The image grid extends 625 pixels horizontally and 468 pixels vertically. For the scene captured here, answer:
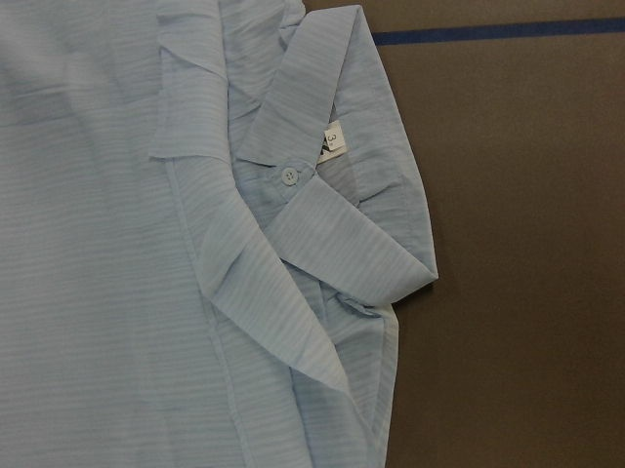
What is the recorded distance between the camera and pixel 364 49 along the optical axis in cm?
30.9

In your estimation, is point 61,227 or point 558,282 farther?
point 61,227

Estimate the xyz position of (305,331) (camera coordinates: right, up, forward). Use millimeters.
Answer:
(-5, -56, 254)

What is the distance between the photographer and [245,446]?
0.874 ft

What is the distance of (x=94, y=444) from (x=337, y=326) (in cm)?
16.9

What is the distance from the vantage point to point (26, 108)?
32.5cm

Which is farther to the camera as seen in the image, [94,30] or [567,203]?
[94,30]

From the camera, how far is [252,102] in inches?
12.36

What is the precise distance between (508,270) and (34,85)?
13.72 inches

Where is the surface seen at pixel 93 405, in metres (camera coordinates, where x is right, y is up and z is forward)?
(-0.140, -0.110, 0.287)

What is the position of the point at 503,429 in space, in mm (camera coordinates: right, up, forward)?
(112, -116, 265)

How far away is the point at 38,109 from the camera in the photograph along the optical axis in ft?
1.064

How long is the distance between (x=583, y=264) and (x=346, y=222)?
0.143 m

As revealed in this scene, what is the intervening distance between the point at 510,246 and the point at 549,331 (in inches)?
2.14

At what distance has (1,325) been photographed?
0.988 feet

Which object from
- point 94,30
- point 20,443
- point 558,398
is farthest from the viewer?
point 94,30

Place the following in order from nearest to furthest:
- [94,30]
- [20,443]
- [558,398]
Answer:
[558,398] < [20,443] < [94,30]

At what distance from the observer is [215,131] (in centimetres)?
30.1

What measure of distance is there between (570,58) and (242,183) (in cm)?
22.6

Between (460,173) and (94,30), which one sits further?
(94,30)

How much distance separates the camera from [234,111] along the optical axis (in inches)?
12.44

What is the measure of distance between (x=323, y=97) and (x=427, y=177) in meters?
0.088

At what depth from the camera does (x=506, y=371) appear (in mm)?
269
